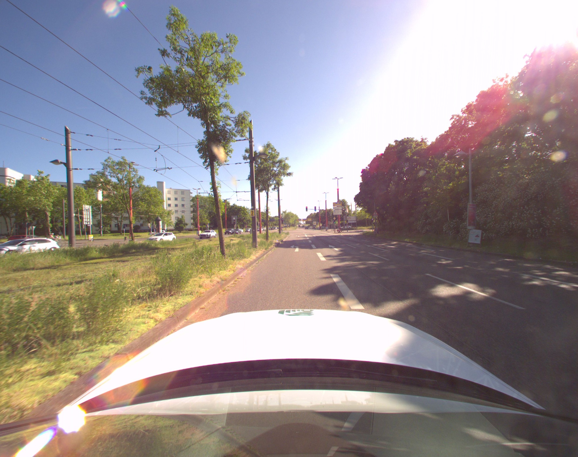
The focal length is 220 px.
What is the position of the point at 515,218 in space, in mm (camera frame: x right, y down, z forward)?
(14312, -574, 13932)

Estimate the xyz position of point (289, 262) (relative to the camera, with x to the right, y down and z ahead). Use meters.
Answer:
(-0.15, 1.54, 9.50)

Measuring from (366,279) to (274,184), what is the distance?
14220 mm

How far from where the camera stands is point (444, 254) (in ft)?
38.2

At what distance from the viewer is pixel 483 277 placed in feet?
21.0

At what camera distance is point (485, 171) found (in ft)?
59.7

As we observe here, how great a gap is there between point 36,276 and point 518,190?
2463cm

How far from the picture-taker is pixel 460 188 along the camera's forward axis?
19124 millimetres

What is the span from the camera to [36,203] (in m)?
42.8

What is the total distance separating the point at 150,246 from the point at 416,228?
92.9 feet

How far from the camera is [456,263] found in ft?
28.9

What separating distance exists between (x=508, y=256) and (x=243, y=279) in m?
12.6

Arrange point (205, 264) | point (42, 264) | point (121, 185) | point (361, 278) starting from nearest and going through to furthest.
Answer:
1. point (361, 278)
2. point (205, 264)
3. point (42, 264)
4. point (121, 185)

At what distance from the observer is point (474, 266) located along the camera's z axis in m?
8.15

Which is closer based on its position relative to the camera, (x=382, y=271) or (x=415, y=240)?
(x=382, y=271)

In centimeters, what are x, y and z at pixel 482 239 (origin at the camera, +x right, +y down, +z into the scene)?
(1306, 83, 1493)

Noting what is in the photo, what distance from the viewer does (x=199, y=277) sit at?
5.68 meters

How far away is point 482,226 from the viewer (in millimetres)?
15942

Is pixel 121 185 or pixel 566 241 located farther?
pixel 121 185

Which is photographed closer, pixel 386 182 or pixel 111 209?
pixel 386 182

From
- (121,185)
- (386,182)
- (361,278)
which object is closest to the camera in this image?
(361,278)

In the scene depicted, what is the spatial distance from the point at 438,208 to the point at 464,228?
25.0 feet

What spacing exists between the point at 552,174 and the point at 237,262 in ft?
64.1
